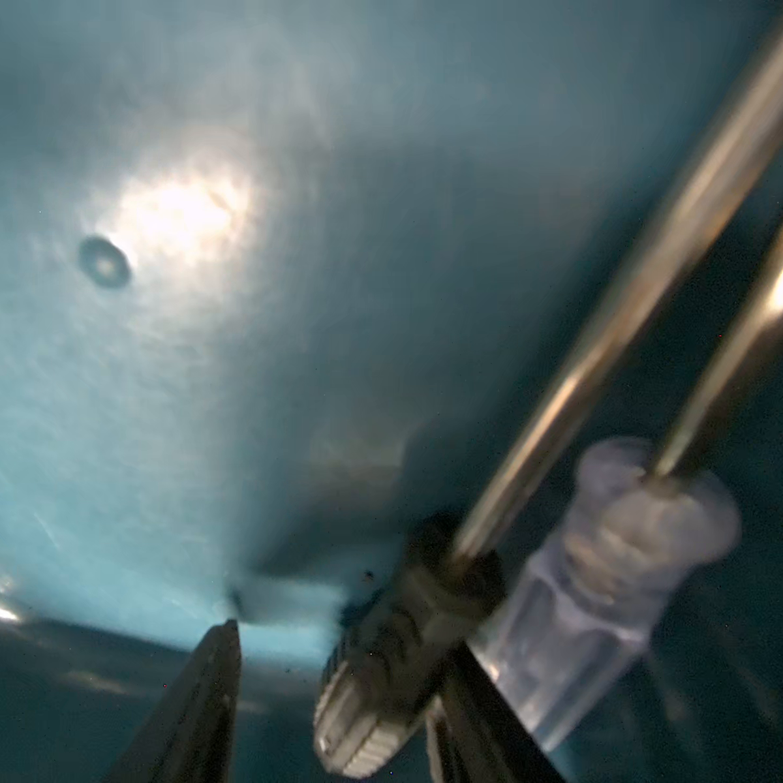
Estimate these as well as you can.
> Image-space vertical direction needed to move the storage box at x=49, y=352 onto the black-handled screwdriver at x=384, y=668: up or down?
down
> To get the storage box at x=49, y=352 over to the black-handled screwdriver at x=384, y=668, would it have to go right or left in the image?
right
